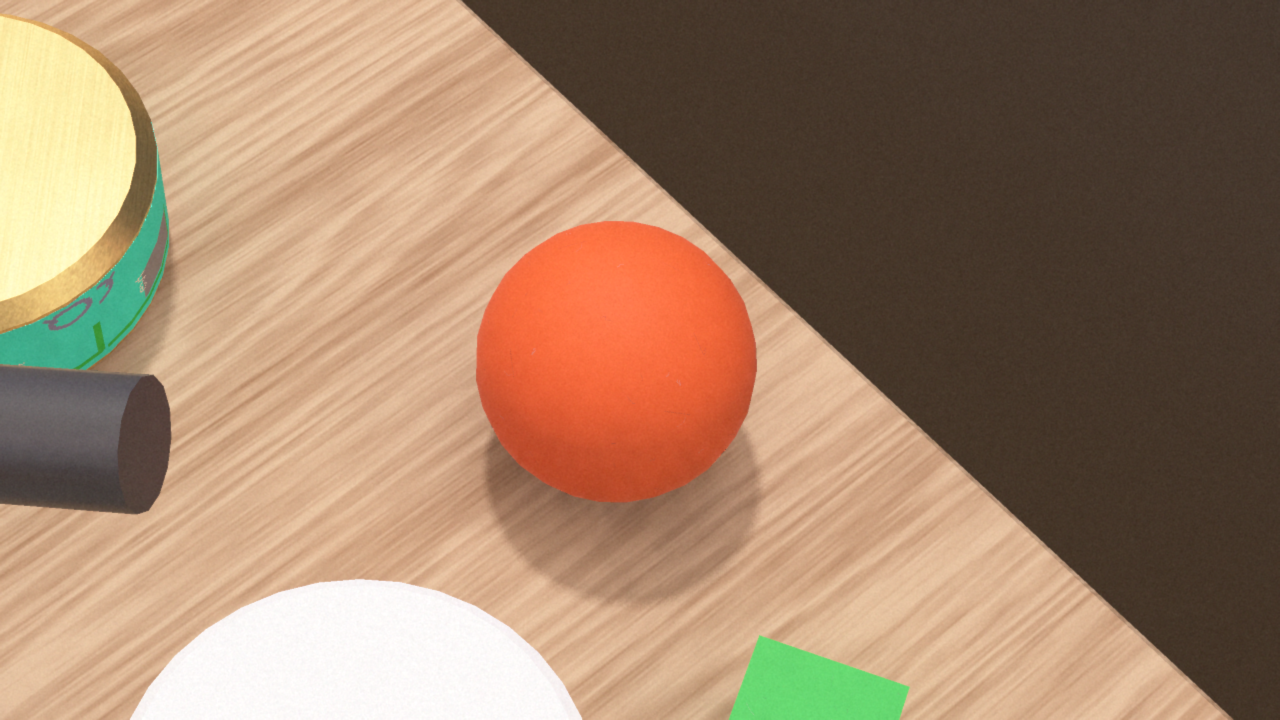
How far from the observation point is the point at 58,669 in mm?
496

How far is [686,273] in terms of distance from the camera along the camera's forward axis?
19.35 inches

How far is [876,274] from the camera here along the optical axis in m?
0.77

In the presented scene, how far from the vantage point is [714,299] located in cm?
49.3

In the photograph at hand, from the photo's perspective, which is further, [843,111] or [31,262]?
[843,111]

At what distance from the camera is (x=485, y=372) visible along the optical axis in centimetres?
49.8

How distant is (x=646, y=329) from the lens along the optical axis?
1.582 feet

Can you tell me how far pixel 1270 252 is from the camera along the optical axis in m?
0.62

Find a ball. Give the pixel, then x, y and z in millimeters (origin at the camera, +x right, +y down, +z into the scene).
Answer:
(616, 361), at (-4, 0, 481)

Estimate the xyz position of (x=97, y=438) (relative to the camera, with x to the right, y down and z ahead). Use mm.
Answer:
(-82, 12, 382)

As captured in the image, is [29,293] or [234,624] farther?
[29,293]

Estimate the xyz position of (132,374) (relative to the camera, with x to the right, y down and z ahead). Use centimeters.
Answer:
(-7.9, 0.2, 39.2)

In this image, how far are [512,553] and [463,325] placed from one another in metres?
0.06

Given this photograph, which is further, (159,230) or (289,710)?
(159,230)

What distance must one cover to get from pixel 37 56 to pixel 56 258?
0.05m

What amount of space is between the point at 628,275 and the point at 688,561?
0.07 metres

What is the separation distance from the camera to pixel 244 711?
32.8 centimetres

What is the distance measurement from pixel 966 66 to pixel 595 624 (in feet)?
0.77
